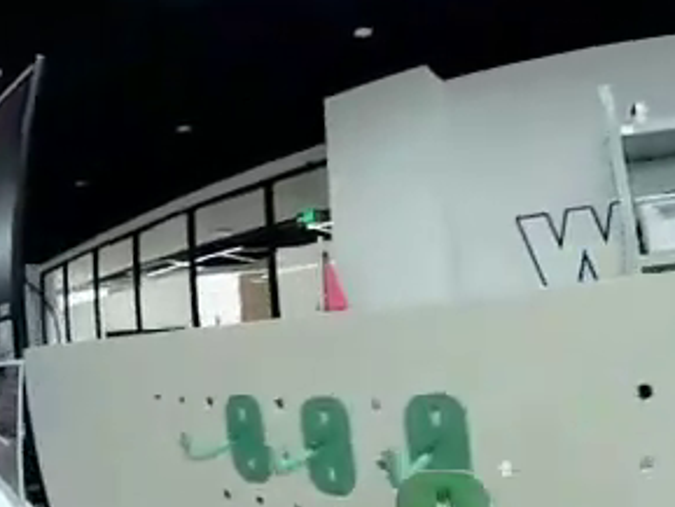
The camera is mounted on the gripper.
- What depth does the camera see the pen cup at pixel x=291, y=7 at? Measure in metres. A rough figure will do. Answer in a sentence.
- There isn't a pen cup in this view.
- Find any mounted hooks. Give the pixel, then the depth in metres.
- x=328, y=442, 0.2m
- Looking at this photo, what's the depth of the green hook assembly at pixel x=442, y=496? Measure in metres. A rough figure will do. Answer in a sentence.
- I'd say 0.1m.
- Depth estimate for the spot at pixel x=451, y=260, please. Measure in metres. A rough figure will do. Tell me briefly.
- Around 2.7m.
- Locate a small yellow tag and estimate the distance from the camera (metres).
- There isn't a small yellow tag in this view.
